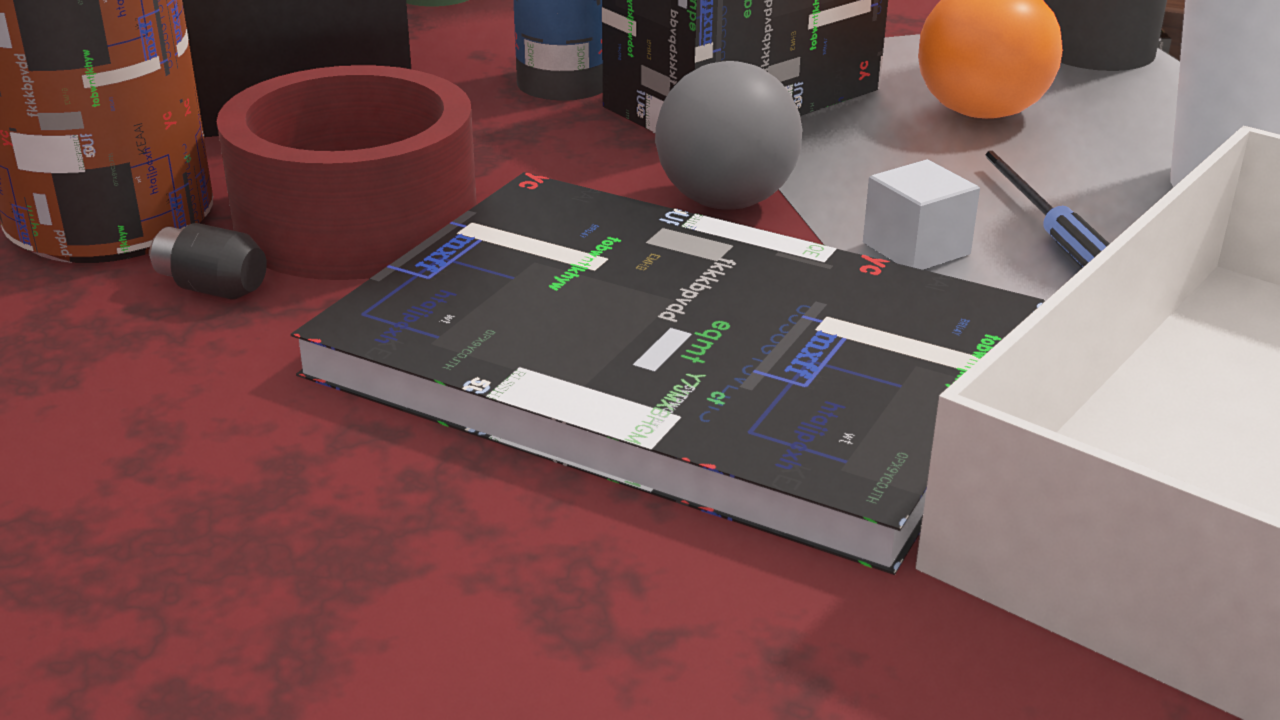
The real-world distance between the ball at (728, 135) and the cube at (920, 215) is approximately 8 centimeters.
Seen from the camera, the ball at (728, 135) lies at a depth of 58 centimeters.
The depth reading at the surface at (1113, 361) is 50 centimeters.
